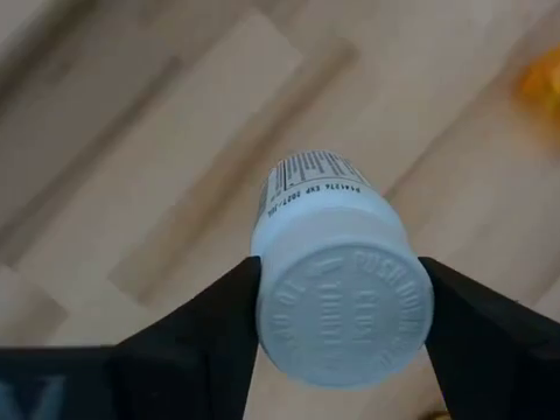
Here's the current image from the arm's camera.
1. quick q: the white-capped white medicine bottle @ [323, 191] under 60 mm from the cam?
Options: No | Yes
No
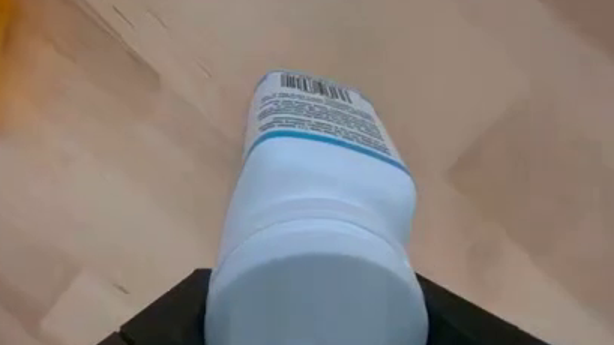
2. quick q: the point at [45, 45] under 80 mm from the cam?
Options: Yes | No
No
